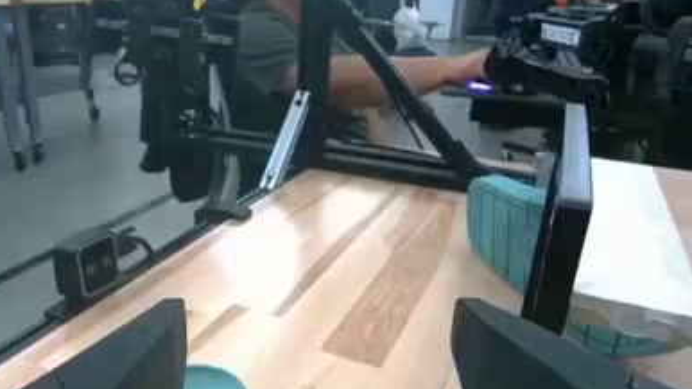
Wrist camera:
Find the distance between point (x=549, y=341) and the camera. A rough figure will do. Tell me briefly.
Judging by eye, point (x=549, y=341) is 9 cm from the camera.
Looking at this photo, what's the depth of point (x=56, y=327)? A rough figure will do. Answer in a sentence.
From the viewpoint of this photo, point (x=56, y=327) is 41 cm away.
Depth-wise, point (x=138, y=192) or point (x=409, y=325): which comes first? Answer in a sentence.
Between point (x=138, y=192) and point (x=409, y=325), the lens is nearest to point (x=409, y=325).
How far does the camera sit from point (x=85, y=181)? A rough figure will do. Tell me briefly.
The camera sees point (x=85, y=181) at a depth of 313 cm.
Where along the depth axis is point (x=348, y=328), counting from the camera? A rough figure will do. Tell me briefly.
Point (x=348, y=328) has a depth from the camera of 44 cm.
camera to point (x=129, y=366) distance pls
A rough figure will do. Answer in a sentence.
In this image, the depth of point (x=129, y=366) is roughly 7 cm.
